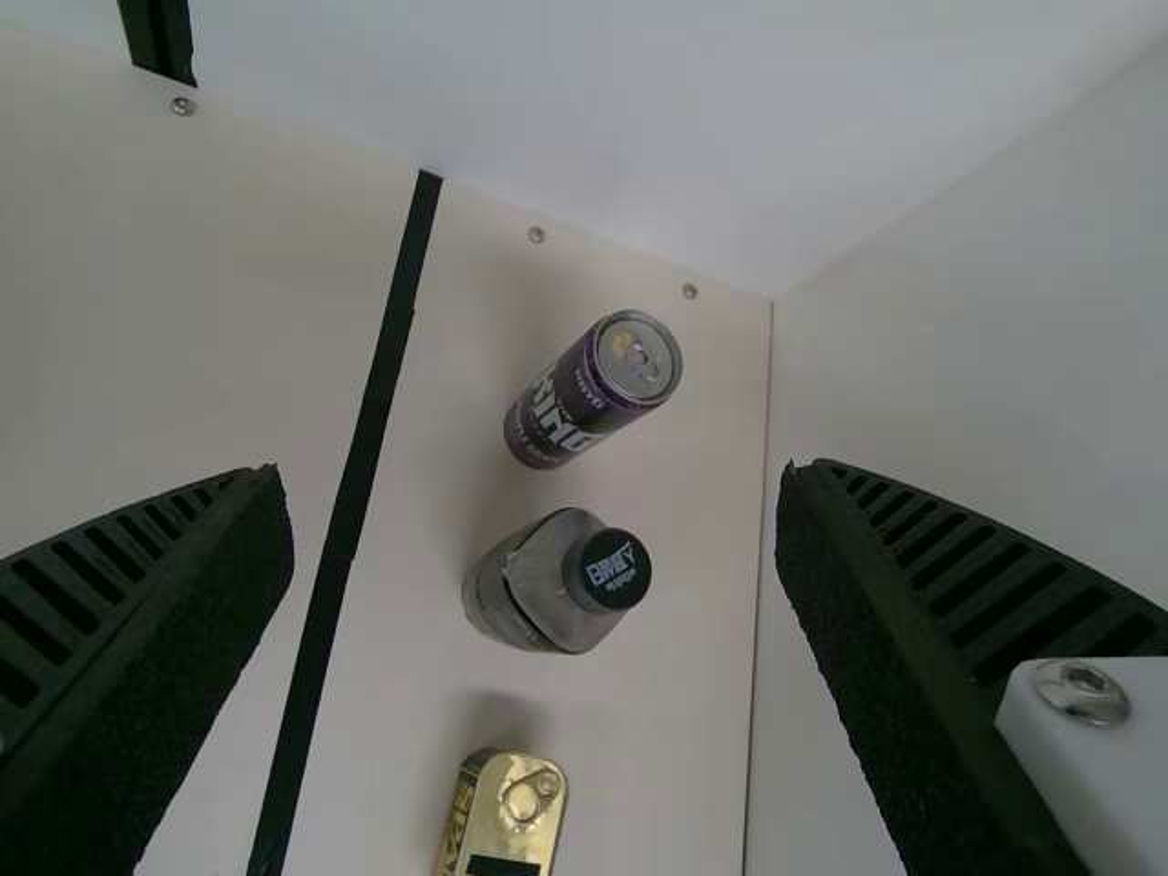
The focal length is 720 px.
Width-wise, the can seen at (594, 387) comes in at 5.4 centimetres.
From where the picture was taken, the tin seen at (502, 816) is about 39.6 centimetres away.
